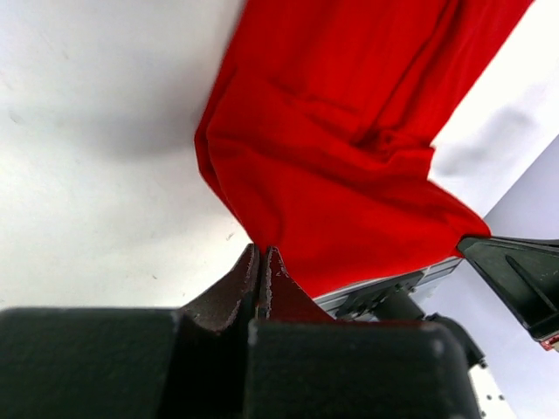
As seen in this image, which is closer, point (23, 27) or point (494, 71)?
point (23, 27)

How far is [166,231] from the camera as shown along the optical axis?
8.35 inches

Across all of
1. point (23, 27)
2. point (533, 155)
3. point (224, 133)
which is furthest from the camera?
point (533, 155)

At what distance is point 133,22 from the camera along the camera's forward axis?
130mm

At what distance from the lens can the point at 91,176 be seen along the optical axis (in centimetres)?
16.2

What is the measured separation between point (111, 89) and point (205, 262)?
0.144 m

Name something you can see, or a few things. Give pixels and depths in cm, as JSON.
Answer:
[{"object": "red t-shirt", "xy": [340, 147], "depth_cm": 23.0}]

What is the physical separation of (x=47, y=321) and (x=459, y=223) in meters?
0.279

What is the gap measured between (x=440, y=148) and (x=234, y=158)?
24.8 centimetres

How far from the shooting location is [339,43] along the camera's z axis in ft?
0.612

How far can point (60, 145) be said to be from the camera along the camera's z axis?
0.476ft

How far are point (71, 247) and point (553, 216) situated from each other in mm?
732

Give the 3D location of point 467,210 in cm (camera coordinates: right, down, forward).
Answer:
(14.7, -0.1, 26.3)

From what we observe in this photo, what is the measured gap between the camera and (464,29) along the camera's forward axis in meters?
0.225

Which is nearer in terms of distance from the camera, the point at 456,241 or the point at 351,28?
the point at 351,28

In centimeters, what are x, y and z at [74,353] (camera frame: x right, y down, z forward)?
(-1.9, 1.3, 3.1)

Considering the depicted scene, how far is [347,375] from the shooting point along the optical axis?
3.0 centimetres

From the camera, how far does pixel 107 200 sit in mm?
175
